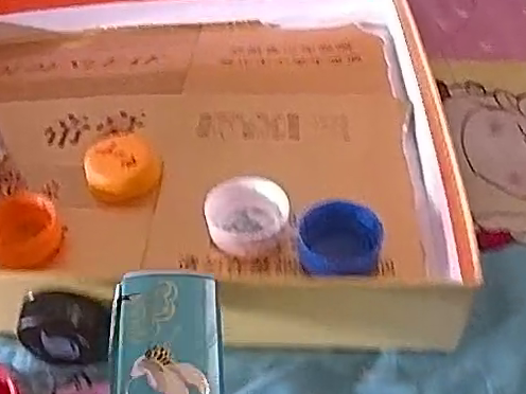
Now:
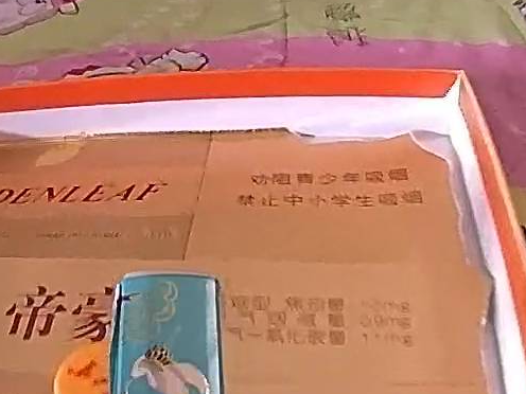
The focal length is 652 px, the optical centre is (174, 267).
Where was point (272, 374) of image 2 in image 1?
[245, 156]
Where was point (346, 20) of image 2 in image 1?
out of view
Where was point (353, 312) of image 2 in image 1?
[306, 122]
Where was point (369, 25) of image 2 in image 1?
out of view
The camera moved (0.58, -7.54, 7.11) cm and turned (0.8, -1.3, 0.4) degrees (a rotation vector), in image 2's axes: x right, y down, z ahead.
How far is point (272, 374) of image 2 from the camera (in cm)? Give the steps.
In image 1: (245, 156)
Lens distortion: small
Corrected for the turn = (245, 156) rotated by (-0.8, 1.3, -0.4) degrees = (259, 165)
Disparity in y = 165 - 374 = -209 px
Pixels from centre = 165 - 267 = -102 px
Depth = (focal length * move down - pixels from centre * move ahead) / disparity = (652 * (-7.54) - (-102) * 7.11) / (-209) = (-4916.08 - (-725.22)) / (-209) = -4190.86 / (-209) = 20.1 cm
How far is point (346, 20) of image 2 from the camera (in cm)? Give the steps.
In image 1: out of view, so can't triangulate
Depth by eye ≈ 36.3 cm
